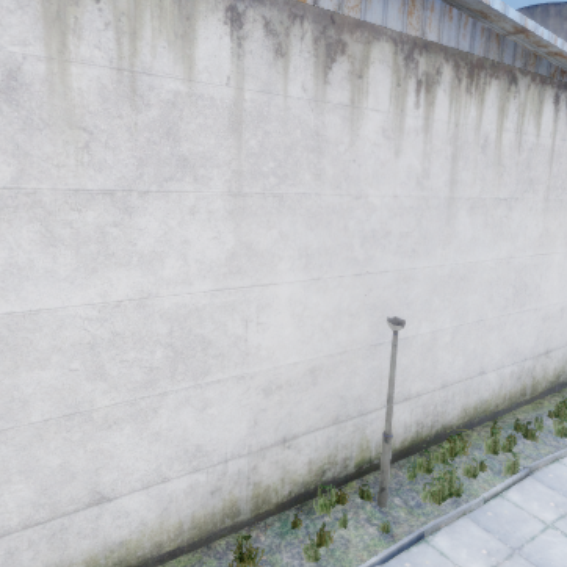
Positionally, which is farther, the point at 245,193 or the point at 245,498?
the point at 245,498

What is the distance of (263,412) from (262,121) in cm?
442

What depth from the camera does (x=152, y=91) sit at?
6.16 m

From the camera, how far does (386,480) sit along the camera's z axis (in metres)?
8.65

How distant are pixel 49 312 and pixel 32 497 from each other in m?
2.25

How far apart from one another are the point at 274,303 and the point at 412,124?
12.9 feet

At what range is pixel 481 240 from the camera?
10080 mm

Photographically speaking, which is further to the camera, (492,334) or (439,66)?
(492,334)

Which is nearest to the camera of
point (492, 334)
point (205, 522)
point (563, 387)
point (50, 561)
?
point (50, 561)

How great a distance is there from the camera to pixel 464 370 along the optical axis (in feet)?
35.0

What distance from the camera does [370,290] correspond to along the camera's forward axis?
8.72m

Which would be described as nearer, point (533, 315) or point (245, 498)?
point (245, 498)

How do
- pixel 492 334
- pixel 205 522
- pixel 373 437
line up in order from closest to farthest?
pixel 205 522, pixel 373 437, pixel 492 334

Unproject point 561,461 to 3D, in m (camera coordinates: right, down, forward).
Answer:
(5.82, 3.68, 10.00)

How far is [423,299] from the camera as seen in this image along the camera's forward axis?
9.50 meters

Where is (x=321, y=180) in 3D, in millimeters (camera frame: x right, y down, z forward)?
(641, -1618, 7691)

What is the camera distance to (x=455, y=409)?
10788 mm

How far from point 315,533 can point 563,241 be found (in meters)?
8.99

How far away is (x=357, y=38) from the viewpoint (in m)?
7.45

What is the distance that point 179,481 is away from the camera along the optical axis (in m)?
7.58

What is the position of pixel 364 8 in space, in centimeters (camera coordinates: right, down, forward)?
(127, -427, 739)

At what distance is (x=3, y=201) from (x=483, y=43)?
8.33 m

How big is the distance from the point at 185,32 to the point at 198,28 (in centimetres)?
17
